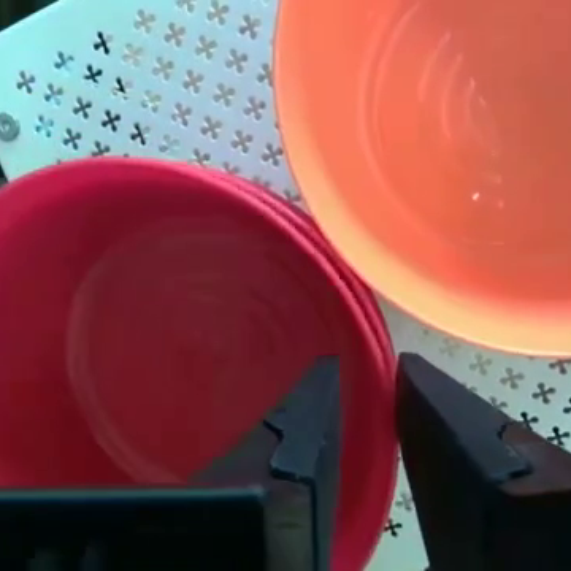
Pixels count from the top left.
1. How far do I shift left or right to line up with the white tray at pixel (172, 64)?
It comes to 6.1 cm left.
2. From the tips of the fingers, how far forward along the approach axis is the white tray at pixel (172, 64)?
Roughly 8.9 cm.
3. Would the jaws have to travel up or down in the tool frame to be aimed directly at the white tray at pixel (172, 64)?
Go up.
